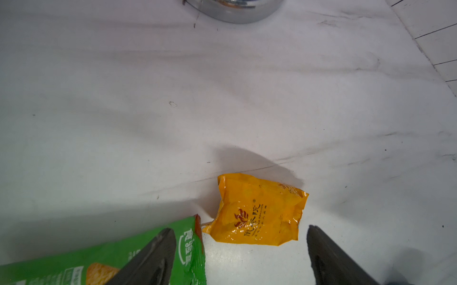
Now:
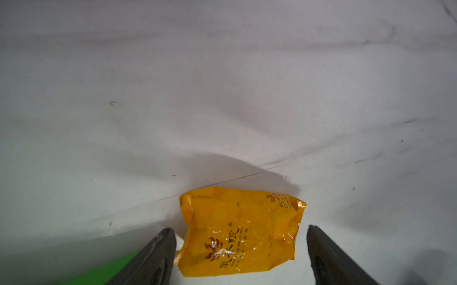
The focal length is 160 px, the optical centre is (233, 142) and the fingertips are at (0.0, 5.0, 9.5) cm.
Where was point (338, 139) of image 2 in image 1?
[335, 144]
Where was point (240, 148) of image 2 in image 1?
[259, 145]
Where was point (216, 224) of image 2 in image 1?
[243, 199]
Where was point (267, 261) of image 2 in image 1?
[278, 236]
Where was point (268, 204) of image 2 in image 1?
[281, 189]
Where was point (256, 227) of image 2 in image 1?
[272, 205]
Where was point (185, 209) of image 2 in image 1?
[221, 186]
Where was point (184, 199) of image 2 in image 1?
[221, 178]
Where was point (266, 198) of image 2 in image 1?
[278, 185]
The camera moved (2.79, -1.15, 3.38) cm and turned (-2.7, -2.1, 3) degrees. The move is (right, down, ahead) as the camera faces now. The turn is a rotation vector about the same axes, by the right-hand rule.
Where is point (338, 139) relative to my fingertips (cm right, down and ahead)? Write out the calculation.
In image 1: (335, 144)
Lens distortion: small
With the camera's turn undone = (335, 144) rotated by (2.7, 2.1, -3) degrees = (343, 131)
Parallax in y = 131 - 139 = -8 px, too small to triangulate
Depth ≈ 17.0 cm
Right of the camera = (x - centre x) × depth / focal length = (338 - 233) × 17.0 / 160 = 11.2 cm
Down from the camera = (y - centre y) × depth / focal length = (139 - 142) × 17.0 / 160 = -0.3 cm
From the fingertips = (right, down, depth) - fingertips = (11.2, -0.3, 17.0) - (0.0, 5.0, 9.5) = (11.2, -5.3, 7.5) cm
Is that point where the fingertips would close? no
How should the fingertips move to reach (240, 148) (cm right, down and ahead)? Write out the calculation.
In image 1: (259, 145)
Lens distortion: small
With the camera's turn undone = (259, 145) rotated by (2.7, 2.1, -3) degrees = (265, 136)
Parallax in x = 265 - 240 = 25 px
Pixels from centre = 265 - 233 = 32 px
Depth = (focal length × move right - pixels from centre × move ahead) / parallax = (160 × 2.79 - 32 × 3.38) / 25 = (446.4 - 108.16) / 25 = 338.24 / 25 = 13.5 cm
Right of the camera = (x - centre x) × depth / focal length = (240 - 233) × 13.5 / 160 = 0.6 cm
Down from the camera = (y - centre y) × depth / focal length = (148 - 142) × 13.5 / 160 = 0.5 cm
From the fingertips = (right, down, depth) - fingertips = (0.6, 0.5, 13.5) - (0.0, 5.0, 9.5) = (0.6, -4.5, 4.0) cm
Is that point where the fingertips would close? no
